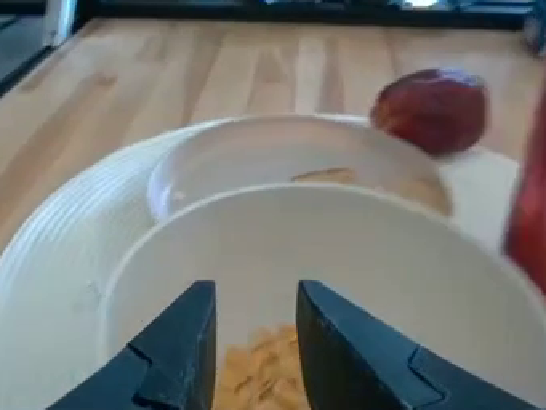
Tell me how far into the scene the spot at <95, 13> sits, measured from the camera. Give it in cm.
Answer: 67.8 centimetres.
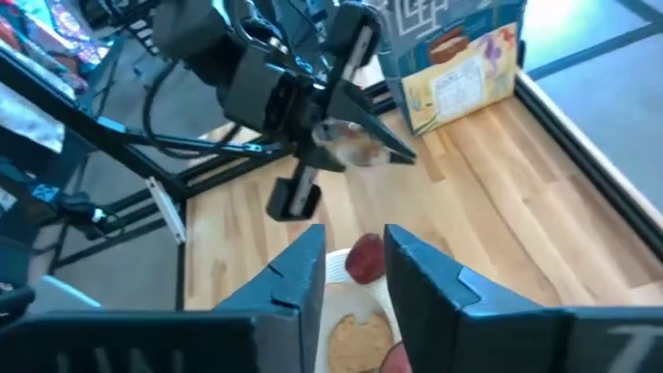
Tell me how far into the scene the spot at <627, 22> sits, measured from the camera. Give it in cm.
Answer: 157.8 centimetres.
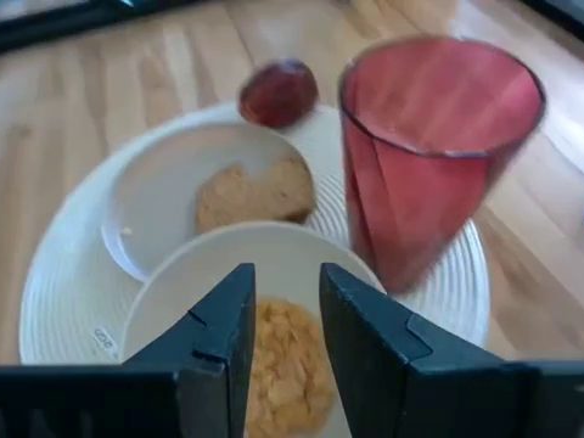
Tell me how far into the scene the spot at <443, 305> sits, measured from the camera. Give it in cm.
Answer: 29.0 centimetres.
